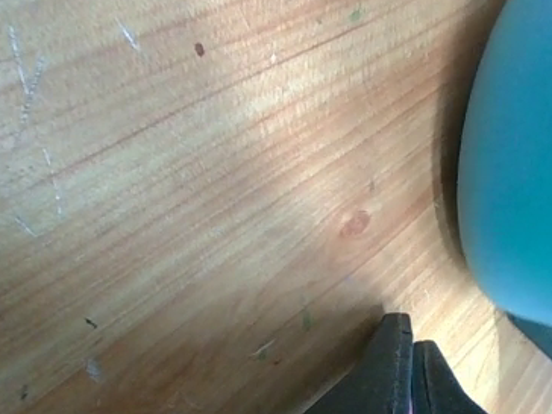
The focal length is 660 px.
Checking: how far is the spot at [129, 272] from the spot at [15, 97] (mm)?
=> It comes to 27 millimetres.
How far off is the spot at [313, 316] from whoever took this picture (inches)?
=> Roughly 5 inches from the viewpoint.
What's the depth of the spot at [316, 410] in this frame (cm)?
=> Roughly 9 centimetres.
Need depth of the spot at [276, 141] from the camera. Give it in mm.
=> Its depth is about 108 millimetres.
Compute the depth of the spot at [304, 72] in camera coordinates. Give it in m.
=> 0.11 metres from the camera.
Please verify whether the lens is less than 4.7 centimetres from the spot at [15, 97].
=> Nope
